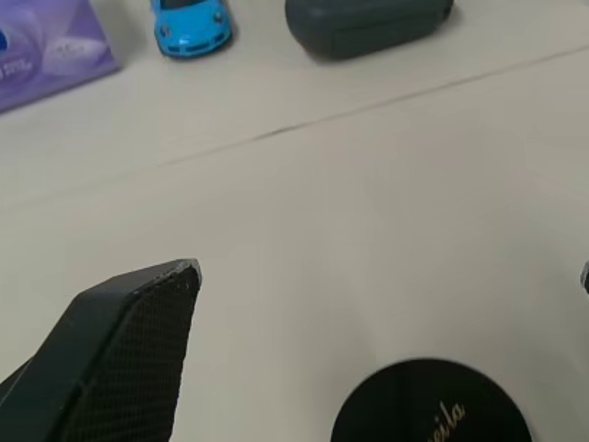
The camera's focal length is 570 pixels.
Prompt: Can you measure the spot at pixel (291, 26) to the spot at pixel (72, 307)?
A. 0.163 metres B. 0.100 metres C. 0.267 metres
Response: C.

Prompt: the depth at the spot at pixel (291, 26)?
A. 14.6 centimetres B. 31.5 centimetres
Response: B.

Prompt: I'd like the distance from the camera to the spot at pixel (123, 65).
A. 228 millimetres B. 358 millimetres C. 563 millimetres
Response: B.

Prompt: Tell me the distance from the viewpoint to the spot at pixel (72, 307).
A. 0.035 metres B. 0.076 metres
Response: B.

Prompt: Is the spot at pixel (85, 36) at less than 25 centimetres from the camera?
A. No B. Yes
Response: A.

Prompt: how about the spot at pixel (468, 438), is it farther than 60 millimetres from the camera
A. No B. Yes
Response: B.

